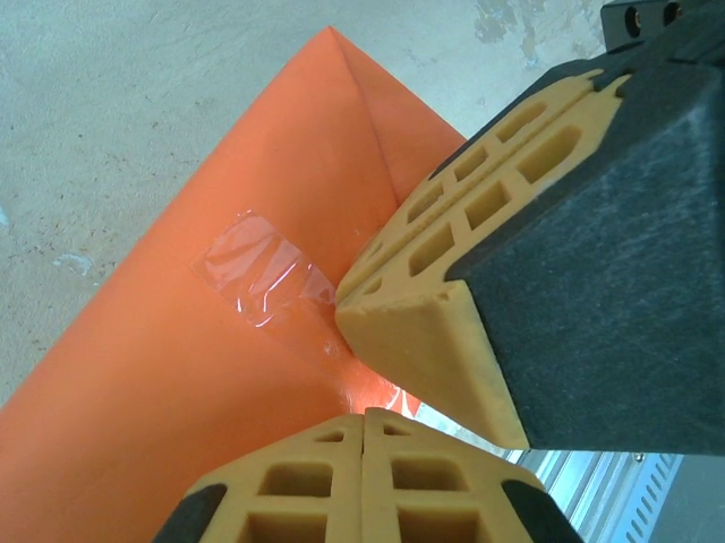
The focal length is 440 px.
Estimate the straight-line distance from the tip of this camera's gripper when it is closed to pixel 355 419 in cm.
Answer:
1.0

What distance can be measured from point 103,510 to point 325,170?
78 millimetres

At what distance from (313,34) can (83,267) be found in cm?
19.9

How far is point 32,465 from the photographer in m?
0.072

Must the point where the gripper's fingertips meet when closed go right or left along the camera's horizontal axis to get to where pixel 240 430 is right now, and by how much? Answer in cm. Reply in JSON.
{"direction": "left", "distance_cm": 2.4}

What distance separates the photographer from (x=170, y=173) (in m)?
0.232

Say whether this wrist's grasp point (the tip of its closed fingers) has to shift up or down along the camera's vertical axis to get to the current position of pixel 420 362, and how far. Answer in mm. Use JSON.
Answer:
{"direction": "up", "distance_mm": 18}

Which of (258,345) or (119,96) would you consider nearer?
(258,345)

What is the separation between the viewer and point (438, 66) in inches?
13.12

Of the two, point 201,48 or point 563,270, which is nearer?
point 563,270

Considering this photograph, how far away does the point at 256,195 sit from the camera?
0.093 metres

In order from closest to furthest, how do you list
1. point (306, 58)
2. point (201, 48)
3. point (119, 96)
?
point (306, 58), point (119, 96), point (201, 48)

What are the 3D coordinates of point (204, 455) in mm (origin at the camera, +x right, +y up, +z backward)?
(-30, -36, -85)

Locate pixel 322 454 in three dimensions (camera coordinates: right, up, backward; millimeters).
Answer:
(-6, -31, -72)

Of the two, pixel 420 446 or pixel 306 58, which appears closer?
pixel 420 446

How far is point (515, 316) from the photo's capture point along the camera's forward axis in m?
0.060

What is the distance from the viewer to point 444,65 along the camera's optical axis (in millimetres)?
336

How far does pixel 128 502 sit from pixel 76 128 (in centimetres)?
20.3

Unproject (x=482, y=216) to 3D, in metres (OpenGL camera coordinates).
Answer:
(0.021, 0.009, -0.073)

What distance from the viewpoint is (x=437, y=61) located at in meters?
0.333

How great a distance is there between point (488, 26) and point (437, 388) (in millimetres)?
379

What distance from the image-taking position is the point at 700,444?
6.8cm

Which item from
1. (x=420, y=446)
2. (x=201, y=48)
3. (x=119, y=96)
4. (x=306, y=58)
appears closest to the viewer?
(x=420, y=446)

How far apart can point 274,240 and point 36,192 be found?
0.573 feet

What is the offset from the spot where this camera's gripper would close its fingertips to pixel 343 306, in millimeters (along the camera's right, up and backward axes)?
(-4, 27, 4)

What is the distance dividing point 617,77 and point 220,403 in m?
0.090

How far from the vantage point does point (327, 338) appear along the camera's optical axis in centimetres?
9.5
